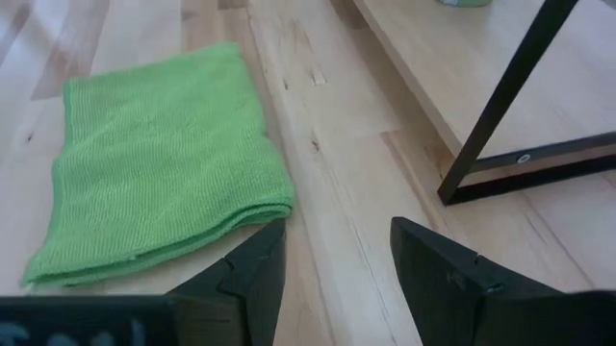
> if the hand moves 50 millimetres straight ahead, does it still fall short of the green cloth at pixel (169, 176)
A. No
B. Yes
B. Yes
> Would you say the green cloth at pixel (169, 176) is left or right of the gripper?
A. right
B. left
B. left
